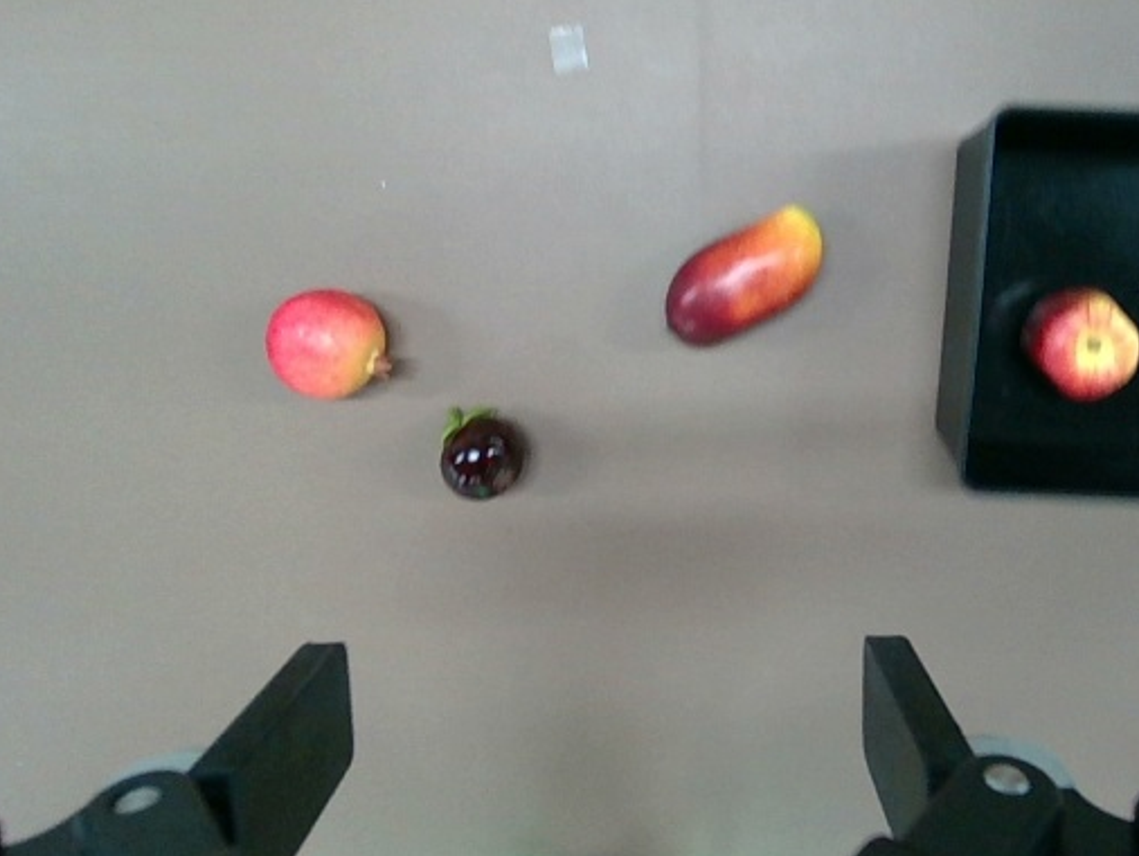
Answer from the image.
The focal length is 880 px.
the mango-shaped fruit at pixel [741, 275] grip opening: 6.3 centimeters
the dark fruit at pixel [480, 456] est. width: 6.0 centimeters
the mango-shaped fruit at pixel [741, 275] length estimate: 11.8 centimeters
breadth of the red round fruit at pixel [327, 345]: 8.1 centimeters
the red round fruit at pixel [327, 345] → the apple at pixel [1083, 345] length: 49.8 centimeters
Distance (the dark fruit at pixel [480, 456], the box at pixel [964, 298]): 34.2 centimeters
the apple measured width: 7.4 centimeters
